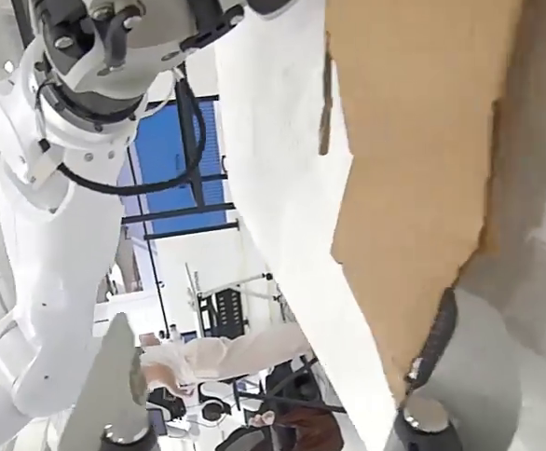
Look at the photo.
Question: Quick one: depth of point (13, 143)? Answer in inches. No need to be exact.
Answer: 14 inches or so.

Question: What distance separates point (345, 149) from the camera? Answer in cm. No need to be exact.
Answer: Around 25 centimetres.

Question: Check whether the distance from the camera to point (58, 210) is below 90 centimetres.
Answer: Yes.

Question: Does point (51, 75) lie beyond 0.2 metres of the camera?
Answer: Yes.

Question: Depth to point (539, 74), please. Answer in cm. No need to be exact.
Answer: The depth is 11 centimetres.

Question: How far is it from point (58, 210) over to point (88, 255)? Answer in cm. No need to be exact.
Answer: The distance is about 5 centimetres.

